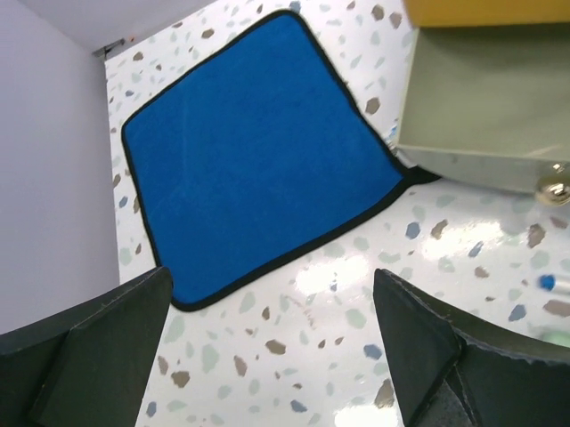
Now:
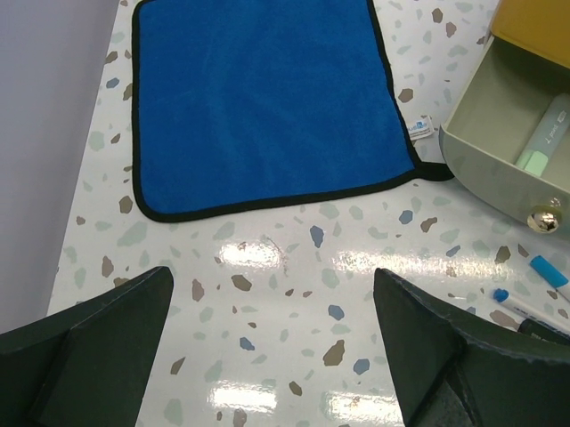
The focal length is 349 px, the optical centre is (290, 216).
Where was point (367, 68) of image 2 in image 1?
[325, 96]
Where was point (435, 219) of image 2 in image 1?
[444, 222]
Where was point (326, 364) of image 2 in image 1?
[379, 408]
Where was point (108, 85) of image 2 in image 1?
[120, 205]
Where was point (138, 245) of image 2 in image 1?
[181, 338]
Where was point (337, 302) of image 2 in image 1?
[370, 340]
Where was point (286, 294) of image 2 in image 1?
[319, 346]
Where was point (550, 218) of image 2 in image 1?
[560, 188]
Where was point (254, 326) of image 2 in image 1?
[299, 386]
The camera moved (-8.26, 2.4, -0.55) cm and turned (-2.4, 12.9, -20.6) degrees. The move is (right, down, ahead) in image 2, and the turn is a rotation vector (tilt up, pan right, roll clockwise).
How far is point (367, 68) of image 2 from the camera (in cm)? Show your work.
In image 1: (325, 96)
Lens distortion: small
Corrected for the turn = (325, 96) rotated by (2.4, -12.9, 20.6) degrees = (291, 87)
Parallax in x = 291 - 367 = -76 px
Pixels from centre = 291 - 290 = 1 px
Depth = (focal length · move right - pixels from centre · move ahead) / parallax = (349 · (-8.26) - 1 · (-0.55)) / (-76) = (-2882.74 - (-0.55)) / (-76) = -2882.19 / (-76) = 37.9 cm
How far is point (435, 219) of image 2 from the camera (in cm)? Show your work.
In image 1: (444, 222)
Lens distortion: small
Corrected for the turn = (444, 222) rotated by (2.4, -12.9, 20.6) degrees = (350, 244)
Parallax in x = 350 - 435 = -85 px
Pixels from centre = 350 - 290 = 60 px
Depth = (focal length · move right - pixels from centre · move ahead) / parallax = (349 · (-8.26) - 60 · (-0.55)) / (-85) = (-2882.74 - (-33)) / (-85) = -2849.74 / (-85) = 33.5 cm
